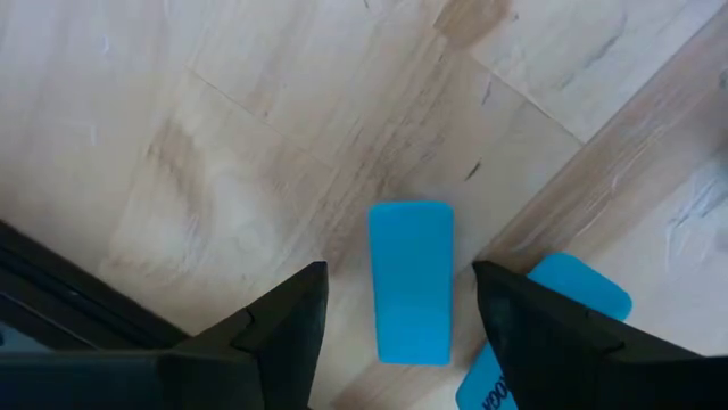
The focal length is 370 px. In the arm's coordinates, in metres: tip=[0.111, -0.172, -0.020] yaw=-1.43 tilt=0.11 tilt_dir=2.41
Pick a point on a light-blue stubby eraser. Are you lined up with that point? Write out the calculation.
Light-blue stubby eraser: at (562, 272)
Spot straight below the gripper: (401, 273)
Error right in the picture ≈ 0.039 m
Error up in the picture ≈ 0.011 m
Picture right, in the arm's axes = (cos(yaw), sin(yaw)) = (cos(-1.43), sin(-1.43)) = (0.140, -0.990)
Picture up, in the arm's axes = (-sin(yaw), cos(yaw)) = (0.990, 0.140)
Move = error right × picture right + error up × picture up = 0.039 × (0.140, -0.990) + 0.011 × (0.990, 0.140) = (0.016, -0.037) m
Target = tip + move = (0.111, -0.172) + (0.016, -0.037) = (0.127, -0.209) m
Distance to move = √(0.016² + (-0.037)²) = 0.040 m
Lined up (within 0.02 m)? 0.040 ≥ 0.02, so no
